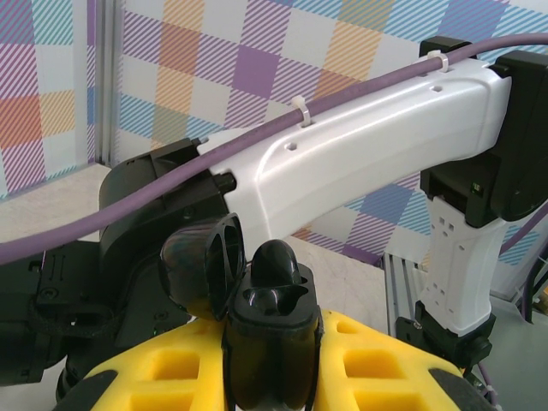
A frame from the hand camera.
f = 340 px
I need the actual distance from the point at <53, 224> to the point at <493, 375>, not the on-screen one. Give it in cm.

77.3 cm or so.

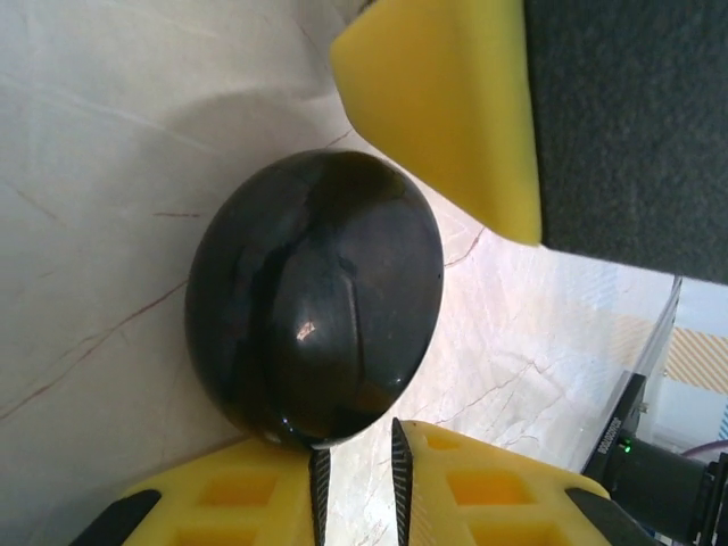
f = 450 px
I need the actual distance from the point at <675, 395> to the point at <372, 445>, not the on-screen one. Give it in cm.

70.2 cm or so.

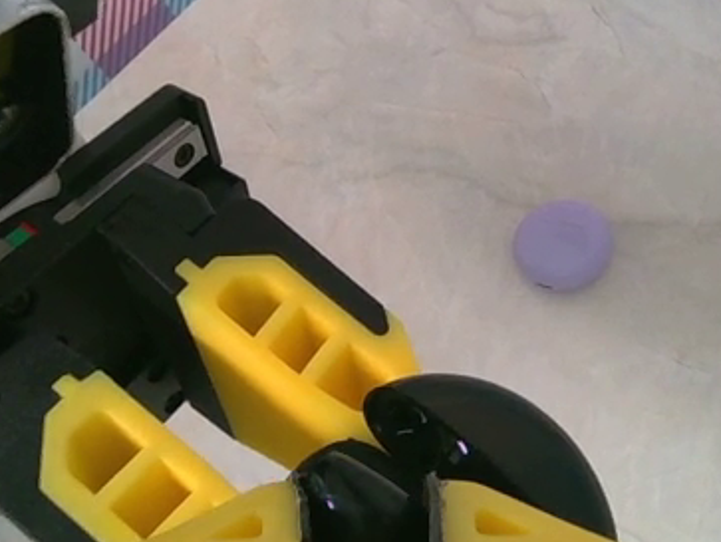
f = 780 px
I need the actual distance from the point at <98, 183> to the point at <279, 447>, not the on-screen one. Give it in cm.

6.4 cm or so.

